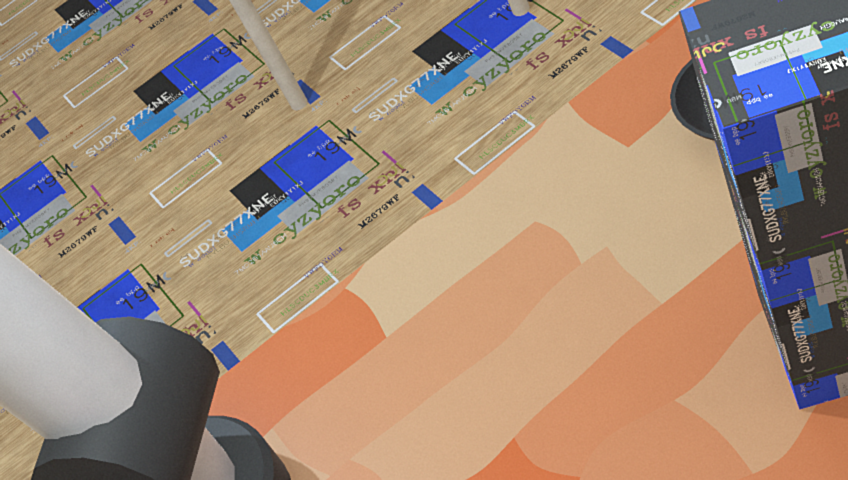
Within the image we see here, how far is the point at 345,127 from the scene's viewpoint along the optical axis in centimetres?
222.6

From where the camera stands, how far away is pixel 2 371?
65.1 centimetres

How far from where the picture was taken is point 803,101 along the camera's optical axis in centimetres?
56.7

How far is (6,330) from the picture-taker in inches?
25.30

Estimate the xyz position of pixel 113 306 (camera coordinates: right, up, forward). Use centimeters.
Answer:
(-46.1, -9.9, 214.8)

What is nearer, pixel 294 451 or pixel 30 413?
pixel 30 413

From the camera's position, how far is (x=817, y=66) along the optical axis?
0.57m

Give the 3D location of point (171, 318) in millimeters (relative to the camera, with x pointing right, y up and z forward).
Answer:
(-365, -113, 2091)

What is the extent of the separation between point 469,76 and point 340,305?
137.0 cm

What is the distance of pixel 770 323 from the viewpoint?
728 millimetres

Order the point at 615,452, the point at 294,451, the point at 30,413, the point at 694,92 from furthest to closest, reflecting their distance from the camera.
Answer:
the point at 694,92 → the point at 294,451 → the point at 615,452 → the point at 30,413

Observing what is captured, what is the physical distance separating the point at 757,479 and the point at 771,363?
68 millimetres

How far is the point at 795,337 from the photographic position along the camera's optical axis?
2.219ft

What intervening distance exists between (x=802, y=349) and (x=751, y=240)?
7.6cm

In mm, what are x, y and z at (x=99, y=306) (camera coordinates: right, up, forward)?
(-484, -99, 2158)

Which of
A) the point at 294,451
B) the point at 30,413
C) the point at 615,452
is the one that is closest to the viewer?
the point at 30,413

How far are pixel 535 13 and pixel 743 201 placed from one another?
5.496 feet

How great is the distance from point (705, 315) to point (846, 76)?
0.23 meters

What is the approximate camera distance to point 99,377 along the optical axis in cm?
67.9

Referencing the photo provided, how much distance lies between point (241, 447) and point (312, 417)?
56 millimetres

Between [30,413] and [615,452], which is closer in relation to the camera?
[30,413]

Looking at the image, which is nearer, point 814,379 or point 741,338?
point 814,379

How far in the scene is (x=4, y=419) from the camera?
207.5 cm
